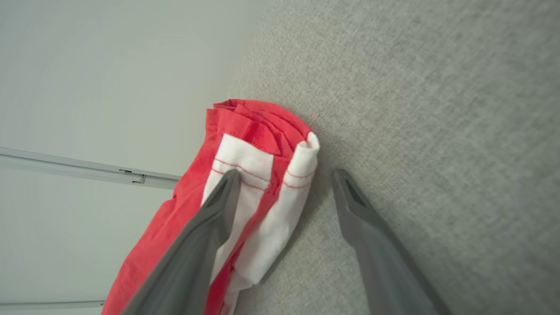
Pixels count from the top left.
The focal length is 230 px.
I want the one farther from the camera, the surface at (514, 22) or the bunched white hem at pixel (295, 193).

the bunched white hem at pixel (295, 193)

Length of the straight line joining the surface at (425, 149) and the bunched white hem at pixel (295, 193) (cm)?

5.0 centimetres

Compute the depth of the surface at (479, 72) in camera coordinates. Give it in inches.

2.5 inches

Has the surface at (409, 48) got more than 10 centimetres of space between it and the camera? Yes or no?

no

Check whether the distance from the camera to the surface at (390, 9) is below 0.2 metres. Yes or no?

yes

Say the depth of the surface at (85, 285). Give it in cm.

99.3 centimetres

